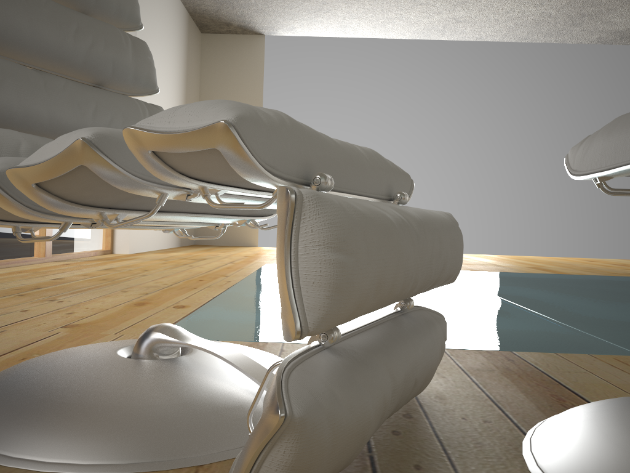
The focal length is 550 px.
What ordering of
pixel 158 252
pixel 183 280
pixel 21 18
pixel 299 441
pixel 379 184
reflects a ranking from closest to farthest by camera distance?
pixel 299 441, pixel 379 184, pixel 21 18, pixel 183 280, pixel 158 252

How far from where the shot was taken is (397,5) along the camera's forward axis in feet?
17.6

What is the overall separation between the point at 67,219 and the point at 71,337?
65 centimetres

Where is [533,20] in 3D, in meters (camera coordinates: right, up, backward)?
(2.24, 2.05, -5.61)

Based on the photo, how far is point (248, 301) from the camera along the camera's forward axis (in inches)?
73.9

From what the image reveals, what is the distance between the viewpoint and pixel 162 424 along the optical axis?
2.08 ft

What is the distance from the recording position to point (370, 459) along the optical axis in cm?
63

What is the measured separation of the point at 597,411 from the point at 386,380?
0.98 feet

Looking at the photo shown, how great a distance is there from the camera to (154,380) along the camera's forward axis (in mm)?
721

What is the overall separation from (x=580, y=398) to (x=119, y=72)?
3.42ft

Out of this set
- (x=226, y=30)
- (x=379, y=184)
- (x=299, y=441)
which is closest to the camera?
(x=299, y=441)

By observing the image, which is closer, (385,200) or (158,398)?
(158,398)

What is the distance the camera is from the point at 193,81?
6.02m

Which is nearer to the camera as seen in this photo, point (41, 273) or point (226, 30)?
point (41, 273)

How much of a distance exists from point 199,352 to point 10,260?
247 centimetres

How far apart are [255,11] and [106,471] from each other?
5600 millimetres

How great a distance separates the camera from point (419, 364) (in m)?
0.73

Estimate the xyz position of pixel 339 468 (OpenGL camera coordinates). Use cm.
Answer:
(2, -24, -52)

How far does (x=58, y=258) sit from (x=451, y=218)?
121 inches

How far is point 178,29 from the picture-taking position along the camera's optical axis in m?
5.37

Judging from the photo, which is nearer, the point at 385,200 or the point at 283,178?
the point at 283,178

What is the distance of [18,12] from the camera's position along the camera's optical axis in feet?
2.93

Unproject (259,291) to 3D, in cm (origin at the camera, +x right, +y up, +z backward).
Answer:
(-22, -28, -218)
